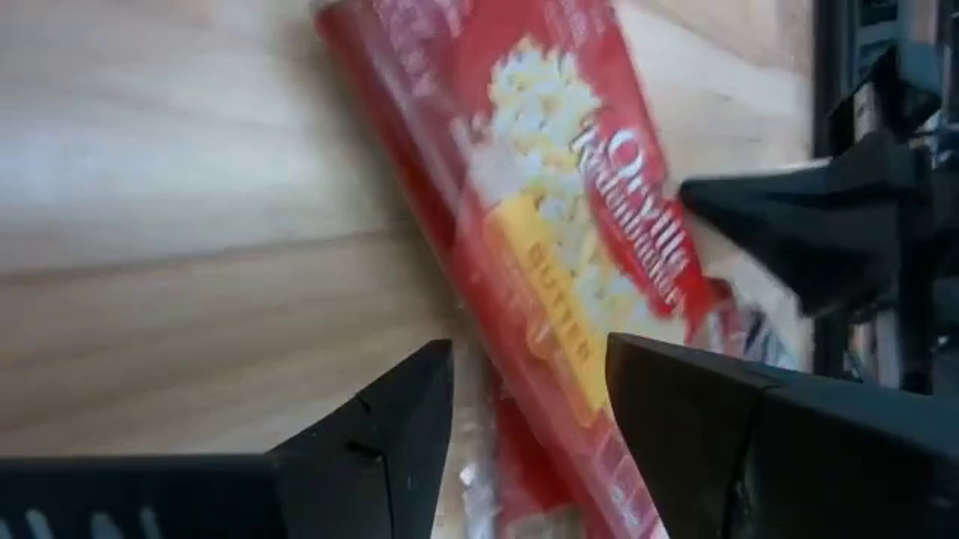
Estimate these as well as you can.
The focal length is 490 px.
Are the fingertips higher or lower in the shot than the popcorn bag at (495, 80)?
The fingertips are lower in the shot.

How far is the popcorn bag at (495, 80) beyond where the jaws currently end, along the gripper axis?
I'd say 24 mm.

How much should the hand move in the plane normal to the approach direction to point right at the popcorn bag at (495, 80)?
Go 8 mm left and 59 mm up.

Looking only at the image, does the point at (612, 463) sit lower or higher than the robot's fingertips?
The point at (612, 463) is lower in the image.

